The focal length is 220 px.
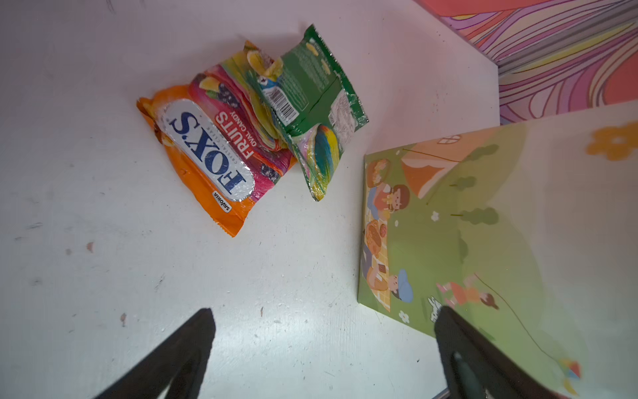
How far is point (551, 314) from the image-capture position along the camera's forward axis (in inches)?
5.67

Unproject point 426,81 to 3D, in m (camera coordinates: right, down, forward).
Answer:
(0.208, -0.211, 0.440)

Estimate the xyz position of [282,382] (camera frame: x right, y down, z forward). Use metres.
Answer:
(-0.046, 0.204, 0.261)

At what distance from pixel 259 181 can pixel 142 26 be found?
0.554ft

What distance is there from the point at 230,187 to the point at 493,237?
0.227 metres

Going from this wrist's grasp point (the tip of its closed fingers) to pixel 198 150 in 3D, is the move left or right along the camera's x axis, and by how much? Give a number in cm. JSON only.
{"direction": "left", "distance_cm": 10.9}

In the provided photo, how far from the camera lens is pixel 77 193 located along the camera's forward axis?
18.0 cm

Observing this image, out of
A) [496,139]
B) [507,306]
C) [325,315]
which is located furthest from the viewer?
[325,315]

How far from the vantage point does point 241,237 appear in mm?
245

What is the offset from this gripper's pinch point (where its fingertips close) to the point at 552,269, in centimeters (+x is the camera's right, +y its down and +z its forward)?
(14.9, -0.7, 4.9)

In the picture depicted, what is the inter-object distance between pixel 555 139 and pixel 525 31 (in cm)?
63.8

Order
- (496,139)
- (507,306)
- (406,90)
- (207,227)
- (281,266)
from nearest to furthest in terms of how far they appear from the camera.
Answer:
(507,306)
(496,139)
(207,227)
(281,266)
(406,90)

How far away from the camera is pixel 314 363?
0.286 m

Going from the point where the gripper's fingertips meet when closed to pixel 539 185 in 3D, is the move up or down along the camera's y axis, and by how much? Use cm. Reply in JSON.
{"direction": "up", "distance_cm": 5.7}

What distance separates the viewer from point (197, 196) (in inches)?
8.11

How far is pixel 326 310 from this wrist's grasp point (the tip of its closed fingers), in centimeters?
22.4

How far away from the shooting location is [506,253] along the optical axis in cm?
16.2

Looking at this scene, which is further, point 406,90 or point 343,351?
point 406,90

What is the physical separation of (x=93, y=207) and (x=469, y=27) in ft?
2.496

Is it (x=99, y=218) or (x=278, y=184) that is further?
(x=278, y=184)

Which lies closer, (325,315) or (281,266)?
(281,266)

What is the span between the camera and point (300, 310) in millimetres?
279

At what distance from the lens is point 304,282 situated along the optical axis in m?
0.283

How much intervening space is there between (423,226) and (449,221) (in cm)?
2.7

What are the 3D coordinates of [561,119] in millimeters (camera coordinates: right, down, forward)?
(161, -48, 149)

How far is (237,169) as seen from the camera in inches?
8.55

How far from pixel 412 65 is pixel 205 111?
387 millimetres
